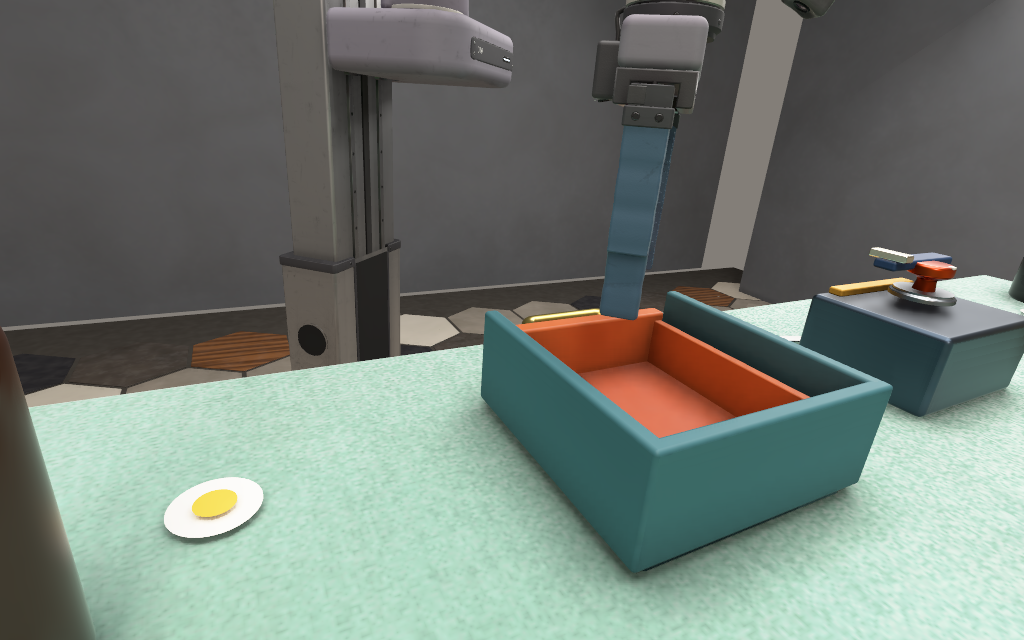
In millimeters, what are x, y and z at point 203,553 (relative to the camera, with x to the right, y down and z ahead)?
(-168, 127, 286)

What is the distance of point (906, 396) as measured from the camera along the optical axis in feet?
1.600

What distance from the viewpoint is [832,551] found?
0.320 meters

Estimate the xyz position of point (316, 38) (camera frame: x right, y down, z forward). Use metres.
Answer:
(-0.278, -0.400, 0.748)

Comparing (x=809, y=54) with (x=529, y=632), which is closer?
(x=529, y=632)

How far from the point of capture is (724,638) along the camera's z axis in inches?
10.23

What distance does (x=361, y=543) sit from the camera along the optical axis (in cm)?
30.0

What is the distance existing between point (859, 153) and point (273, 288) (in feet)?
10.366

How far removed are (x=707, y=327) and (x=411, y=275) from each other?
269.9 cm

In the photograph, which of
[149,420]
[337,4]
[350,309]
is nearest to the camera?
[149,420]

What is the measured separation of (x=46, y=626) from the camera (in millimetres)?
198

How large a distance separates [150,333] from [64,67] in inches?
43.17

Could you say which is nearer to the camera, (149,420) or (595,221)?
(149,420)

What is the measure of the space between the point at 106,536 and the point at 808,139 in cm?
354.0

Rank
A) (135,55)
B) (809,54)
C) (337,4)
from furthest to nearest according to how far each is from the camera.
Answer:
(809,54) → (135,55) → (337,4)

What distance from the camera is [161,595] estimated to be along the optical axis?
26.0cm

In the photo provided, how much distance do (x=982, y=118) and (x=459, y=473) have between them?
9.988 ft

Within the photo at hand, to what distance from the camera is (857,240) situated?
284.4 cm

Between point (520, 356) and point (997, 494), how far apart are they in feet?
1.193

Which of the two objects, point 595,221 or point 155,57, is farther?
point 595,221

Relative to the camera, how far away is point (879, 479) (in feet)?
1.285

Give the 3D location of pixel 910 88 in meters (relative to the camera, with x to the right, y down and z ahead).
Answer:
(1.931, -1.122, 2.550)

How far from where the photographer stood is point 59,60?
6.764 ft
